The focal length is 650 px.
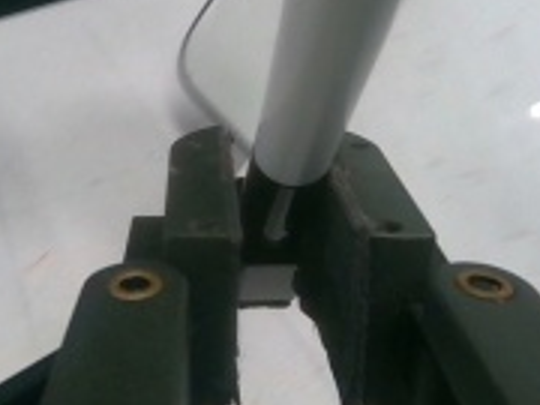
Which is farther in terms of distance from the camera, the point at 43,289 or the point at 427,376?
the point at 43,289

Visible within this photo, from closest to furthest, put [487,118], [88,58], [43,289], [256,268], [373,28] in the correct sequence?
[373,28], [256,268], [487,118], [43,289], [88,58]

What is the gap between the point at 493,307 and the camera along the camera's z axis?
0.231 ft

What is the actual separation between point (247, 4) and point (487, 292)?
0.280 m

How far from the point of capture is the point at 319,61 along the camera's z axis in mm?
66

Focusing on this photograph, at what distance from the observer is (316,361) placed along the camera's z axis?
0.246 meters

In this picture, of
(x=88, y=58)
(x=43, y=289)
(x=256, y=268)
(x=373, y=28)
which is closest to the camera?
(x=373, y=28)

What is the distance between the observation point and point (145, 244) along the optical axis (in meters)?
0.086

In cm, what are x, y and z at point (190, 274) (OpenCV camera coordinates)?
(-1.0, 0.8, 7.8)

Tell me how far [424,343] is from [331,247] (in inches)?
0.66

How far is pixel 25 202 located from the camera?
331 millimetres

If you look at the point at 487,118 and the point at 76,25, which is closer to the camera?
the point at 487,118

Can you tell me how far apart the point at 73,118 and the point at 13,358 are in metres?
0.172

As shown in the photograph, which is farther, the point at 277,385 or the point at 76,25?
the point at 76,25

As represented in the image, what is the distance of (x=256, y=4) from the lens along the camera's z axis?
322 millimetres

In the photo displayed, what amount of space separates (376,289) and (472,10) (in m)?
0.187

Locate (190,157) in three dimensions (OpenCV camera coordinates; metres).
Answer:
(-0.012, -0.007, 0.100)

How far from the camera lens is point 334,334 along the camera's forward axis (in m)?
0.087

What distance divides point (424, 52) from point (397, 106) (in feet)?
0.074

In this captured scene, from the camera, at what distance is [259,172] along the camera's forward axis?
9.3cm

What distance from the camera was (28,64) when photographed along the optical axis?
0.441 meters

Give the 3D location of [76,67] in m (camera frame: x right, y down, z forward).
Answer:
(-0.133, -0.093, 0.432)
